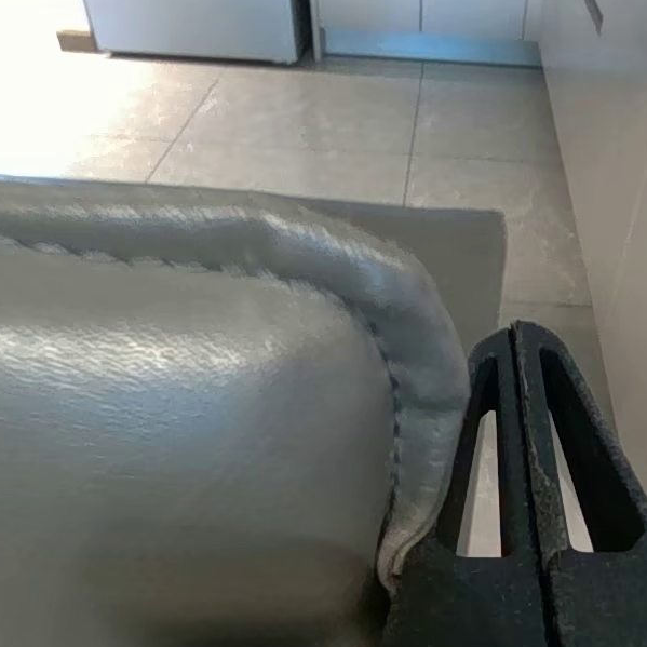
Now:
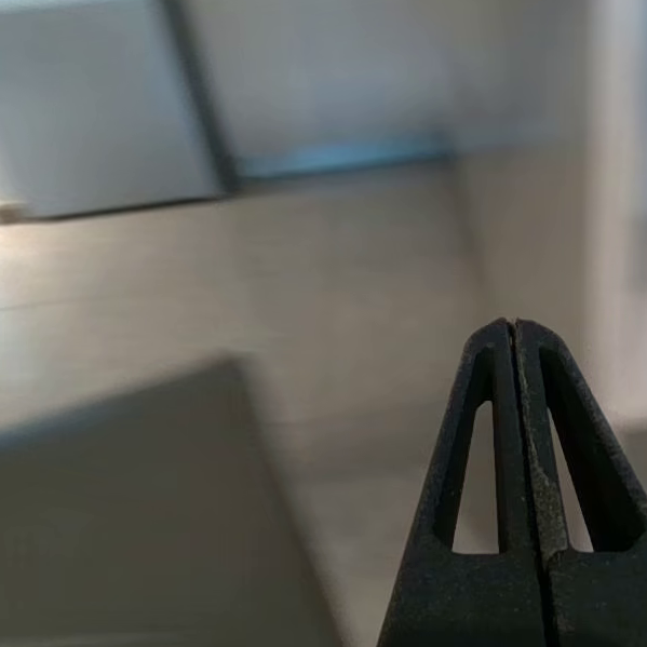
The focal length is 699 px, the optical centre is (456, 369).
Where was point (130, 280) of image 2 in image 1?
[204, 130]
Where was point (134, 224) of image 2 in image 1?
[209, 76]
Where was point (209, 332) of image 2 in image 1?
[283, 194]
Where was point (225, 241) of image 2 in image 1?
[301, 110]
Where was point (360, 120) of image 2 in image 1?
[452, 13]
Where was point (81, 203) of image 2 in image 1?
[157, 44]
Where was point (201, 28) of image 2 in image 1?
out of view
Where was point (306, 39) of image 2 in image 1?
out of view
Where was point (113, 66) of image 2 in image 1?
out of view
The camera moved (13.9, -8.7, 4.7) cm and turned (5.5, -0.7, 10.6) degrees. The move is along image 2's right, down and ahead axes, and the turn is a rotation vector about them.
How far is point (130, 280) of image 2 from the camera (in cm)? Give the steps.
Same point in image 1: (204, 130)
Lens distortion: small
Without the rotation = (204, 130) rotated by (-5.5, 0.7, -10.6) degrees = (187, 251)
Disparity in x = 187 − 130 = 57 px
Pixels from centre = 187 − 456 = -269 px
Depth = (focal length × move right − pixels from centre × move ahead) ÷ disparity = (699 × 13.9 − (-269) × 4.7) ÷ 57 = (9716.1 − (-1264.3)) ÷ 57 = 10980.4 ÷ 57 = 192.6 cm
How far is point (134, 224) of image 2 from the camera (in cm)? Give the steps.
Same point in image 1: (209, 76)
Lens distortion: small
Without the rotation = (209, 76) rotated by (-5.5, 0.7, -10.6) degrees = (184, 200)
Disparity in x = 184 − 134 = 50 px
Pixels from centre = 184 − 456 = -272 px
Depth = (focal length × move right − pixels from centre × move ahead) ÷ disparity = (699 × 13.9 − (-272) × 4.7) ÷ 50 = (9716.1 − (-1278.4)) ÷ 50 = 10994.5 ÷ 50 = 219.9 cm
